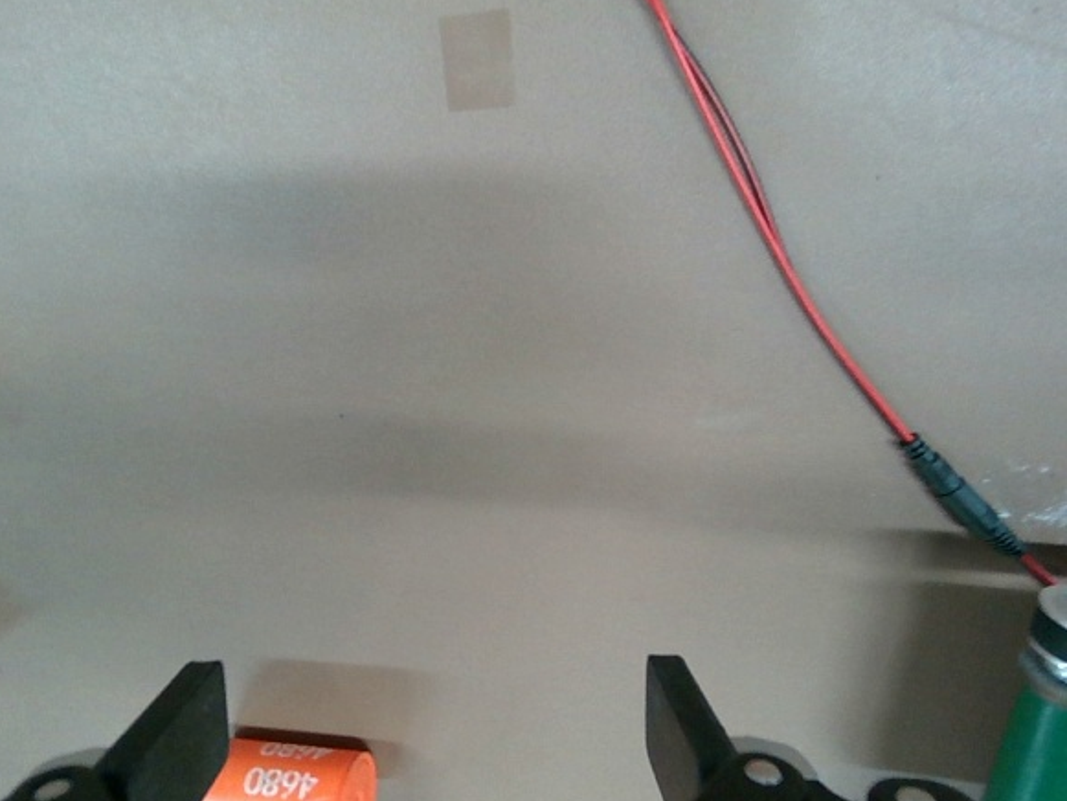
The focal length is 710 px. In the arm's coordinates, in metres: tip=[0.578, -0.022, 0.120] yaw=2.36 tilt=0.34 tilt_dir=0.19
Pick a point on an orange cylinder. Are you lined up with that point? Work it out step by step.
Orange cylinder: pixel (278, 790)
Going straight down, the gripper lands at: (521, 446)
Offset right in the picture ≈ -0.110 m
Offset up in the picture ≈ -0.165 m
Picture right, in the arm's axes = (cos(yaw), sin(yaw)) = (cos(2.36), sin(2.36)) = (-0.710, 0.704)
Picture up, in the arm's axes = (-sin(yaw), cos(yaw)) = (-0.704, -0.710)
Move = offset right * picture right + offset up * picture up = -0.110 * (-0.710, 0.704) + (-0.165) * (-0.704, -0.710) = (0.194, 0.040) m
Goal = tip + move = (0.578, -0.022) + (0.194, 0.040) = (0.772, 0.018) m
Length of the move = sqrt(0.194^2 + 0.040^2) = 0.198 m
Lined up (within 0.02 m)? 0.198 >= 0.02, so no
